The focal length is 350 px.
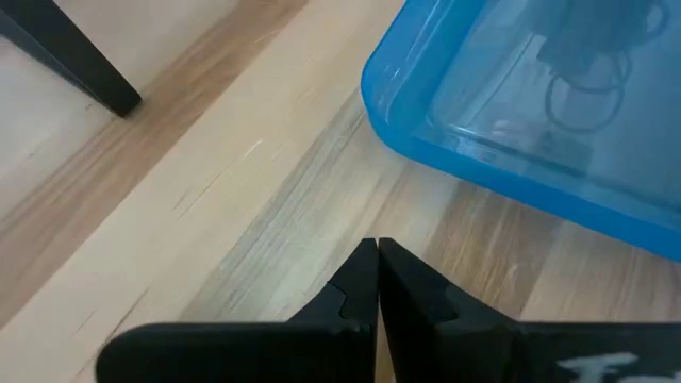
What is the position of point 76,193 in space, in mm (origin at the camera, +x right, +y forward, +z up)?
(-99, 126, 1)

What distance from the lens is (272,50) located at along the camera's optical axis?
14.8 cm

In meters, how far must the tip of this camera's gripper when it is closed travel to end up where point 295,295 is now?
0.029

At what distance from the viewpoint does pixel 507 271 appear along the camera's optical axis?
0.112m

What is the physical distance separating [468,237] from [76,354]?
5.16 inches

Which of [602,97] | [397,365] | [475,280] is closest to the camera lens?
[397,365]

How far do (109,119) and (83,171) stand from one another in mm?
23

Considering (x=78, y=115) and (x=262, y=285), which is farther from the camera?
(x=78, y=115)

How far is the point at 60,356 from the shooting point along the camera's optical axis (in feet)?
0.350

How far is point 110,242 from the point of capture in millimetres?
119

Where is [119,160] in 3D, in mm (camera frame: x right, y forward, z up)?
(-86, 131, 13)

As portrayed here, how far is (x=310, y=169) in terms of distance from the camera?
12.7 cm

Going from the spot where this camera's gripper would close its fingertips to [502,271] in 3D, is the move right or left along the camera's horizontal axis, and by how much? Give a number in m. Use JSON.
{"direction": "right", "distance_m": 0.042}

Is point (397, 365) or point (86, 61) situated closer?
point (397, 365)

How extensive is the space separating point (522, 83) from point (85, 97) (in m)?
0.178

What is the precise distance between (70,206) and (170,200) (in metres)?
0.037

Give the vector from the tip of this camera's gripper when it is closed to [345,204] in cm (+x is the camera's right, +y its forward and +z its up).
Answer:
(-1.0, 1.2, 1.6)

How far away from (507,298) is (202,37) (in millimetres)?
159

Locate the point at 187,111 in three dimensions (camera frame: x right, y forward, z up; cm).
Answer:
(-6.3, 13.8, 3.4)

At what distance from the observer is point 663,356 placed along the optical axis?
36mm

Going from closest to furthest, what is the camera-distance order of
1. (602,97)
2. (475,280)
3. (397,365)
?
(397,365), (475,280), (602,97)

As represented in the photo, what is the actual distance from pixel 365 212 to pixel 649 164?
0.335 feet

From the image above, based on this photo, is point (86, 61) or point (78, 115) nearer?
point (86, 61)

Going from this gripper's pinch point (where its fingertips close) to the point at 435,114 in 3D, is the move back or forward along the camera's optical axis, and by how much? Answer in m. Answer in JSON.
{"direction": "forward", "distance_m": 0.021}

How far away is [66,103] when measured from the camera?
5.51 inches

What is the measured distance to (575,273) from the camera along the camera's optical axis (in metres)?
0.111

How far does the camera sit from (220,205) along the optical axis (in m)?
0.123
